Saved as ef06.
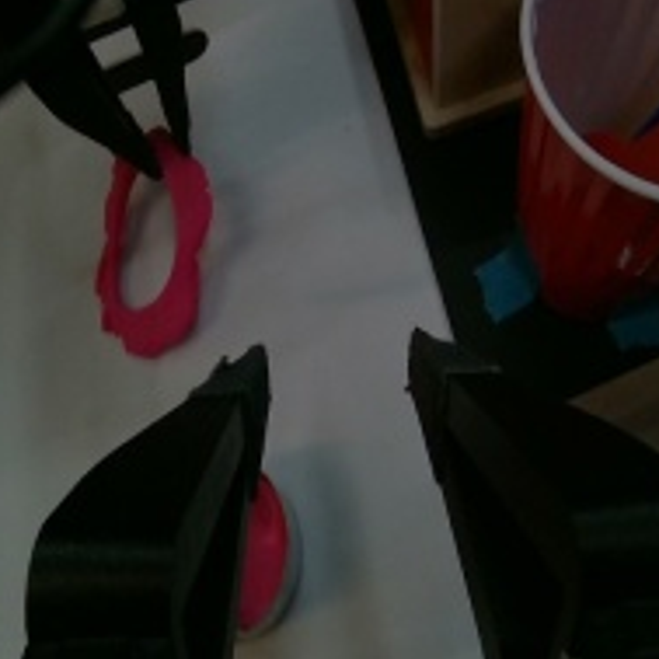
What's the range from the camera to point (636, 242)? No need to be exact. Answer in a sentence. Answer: The camera is 18 cm from point (636, 242).
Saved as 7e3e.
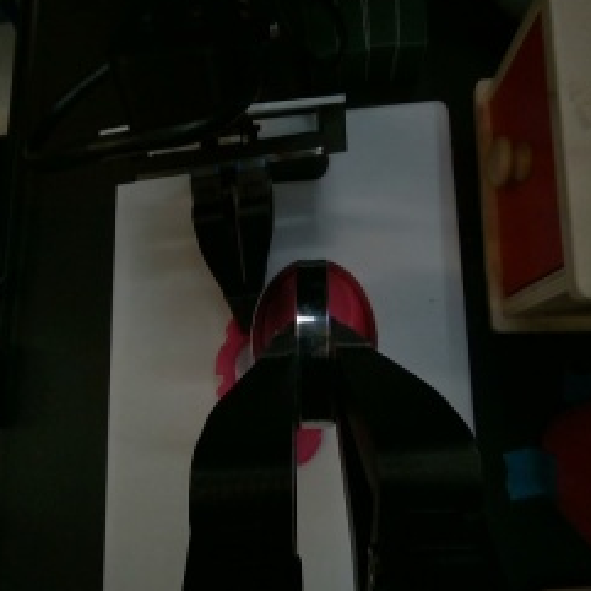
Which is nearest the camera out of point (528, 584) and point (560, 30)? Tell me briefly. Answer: Point (560, 30).
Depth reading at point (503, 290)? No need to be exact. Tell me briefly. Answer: Close to 27 cm.
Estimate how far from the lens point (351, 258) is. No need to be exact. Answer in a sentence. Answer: The camera is 29 cm from point (351, 258).
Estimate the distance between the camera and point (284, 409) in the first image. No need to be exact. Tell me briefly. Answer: Close to 27 cm.
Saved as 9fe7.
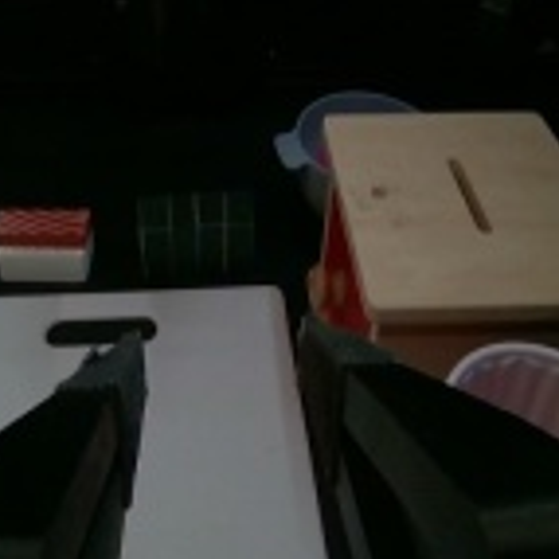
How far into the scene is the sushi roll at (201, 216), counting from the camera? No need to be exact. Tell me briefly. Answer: Approximately 46 cm.
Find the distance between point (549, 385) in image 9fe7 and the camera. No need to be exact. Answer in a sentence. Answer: It's about 30 cm away.
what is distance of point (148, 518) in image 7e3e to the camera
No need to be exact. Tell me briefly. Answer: 28 cm, roughly.
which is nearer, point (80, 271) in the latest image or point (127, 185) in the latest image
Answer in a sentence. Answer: I'd say point (80, 271) in the latest image.
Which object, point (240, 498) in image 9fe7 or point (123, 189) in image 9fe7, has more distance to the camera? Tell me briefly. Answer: Point (123, 189) in image 9fe7, I'd say.
